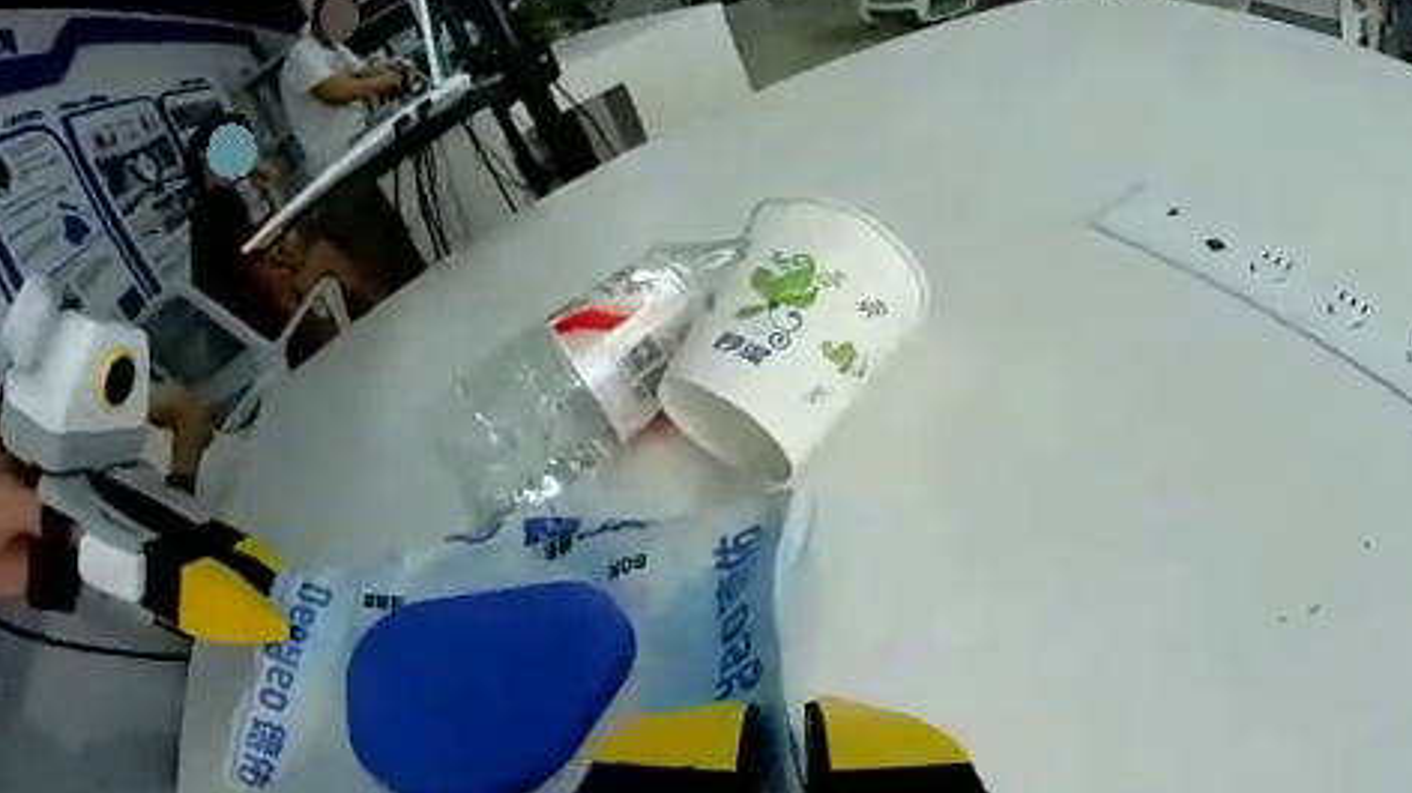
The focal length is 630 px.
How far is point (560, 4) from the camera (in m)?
3.96
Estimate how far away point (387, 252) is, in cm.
170.3
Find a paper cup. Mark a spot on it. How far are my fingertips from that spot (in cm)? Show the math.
Where the fingertips would meet: pixel (818, 675), depth: about 12.8 cm
Paper cup: pixel (827, 294), depth: about 19.3 cm
Forward = object depth - fingertip depth = 19.3 - 12.8 = 6.5 cm
Right of the fingertips: about 0.8 cm
Down from the fingertips: about -9.3 cm
Total distance = sqrt(forward^2 + right^2 + down^2) = sqrt(6.5^2 + 0.8^2 + (-9.3)^2) = 11.4 cm
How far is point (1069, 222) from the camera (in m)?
0.27
